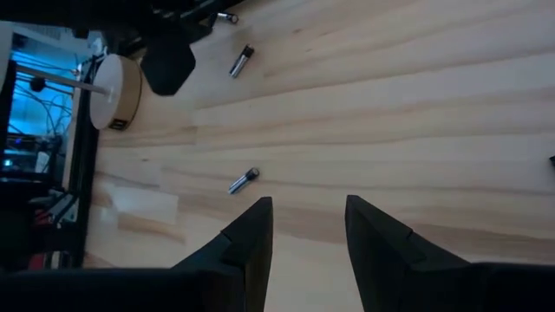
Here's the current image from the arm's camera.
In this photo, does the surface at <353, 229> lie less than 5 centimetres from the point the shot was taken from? No.
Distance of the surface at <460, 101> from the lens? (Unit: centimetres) 20.0 centimetres.
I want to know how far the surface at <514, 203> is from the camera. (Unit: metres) 0.176 metres.
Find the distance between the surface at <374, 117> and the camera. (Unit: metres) 0.237 metres.
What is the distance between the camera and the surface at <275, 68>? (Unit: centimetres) 30.9 centimetres.
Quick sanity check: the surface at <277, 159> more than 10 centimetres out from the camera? Yes.
